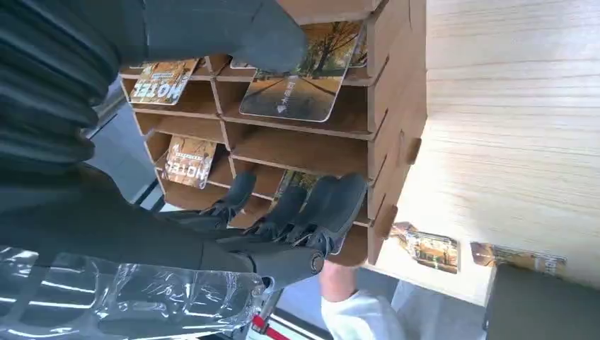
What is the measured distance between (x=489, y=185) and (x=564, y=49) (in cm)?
13.3

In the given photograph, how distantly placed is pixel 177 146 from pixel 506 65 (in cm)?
22.6

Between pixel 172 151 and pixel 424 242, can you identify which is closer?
pixel 172 151

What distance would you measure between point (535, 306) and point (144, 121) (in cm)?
40.5

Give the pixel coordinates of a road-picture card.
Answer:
(291, 96)

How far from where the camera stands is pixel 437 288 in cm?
49.7

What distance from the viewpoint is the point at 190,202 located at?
0.241 metres

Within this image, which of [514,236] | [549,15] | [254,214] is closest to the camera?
[549,15]

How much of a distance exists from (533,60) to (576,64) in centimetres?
2.0

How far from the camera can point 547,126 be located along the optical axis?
0.668ft

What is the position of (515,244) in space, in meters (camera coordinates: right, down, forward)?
(0.227, 0.076, 0.319)

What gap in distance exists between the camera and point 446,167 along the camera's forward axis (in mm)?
277

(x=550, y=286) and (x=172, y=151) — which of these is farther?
(x=550, y=286)

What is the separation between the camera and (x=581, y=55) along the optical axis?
16.5 centimetres

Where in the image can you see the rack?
(395, 107)

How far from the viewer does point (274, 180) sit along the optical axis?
20.3 centimetres

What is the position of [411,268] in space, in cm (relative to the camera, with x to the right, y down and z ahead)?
(17.6, 15.2, 48.3)

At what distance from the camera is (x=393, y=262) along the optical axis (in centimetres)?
50.2

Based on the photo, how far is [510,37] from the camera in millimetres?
173
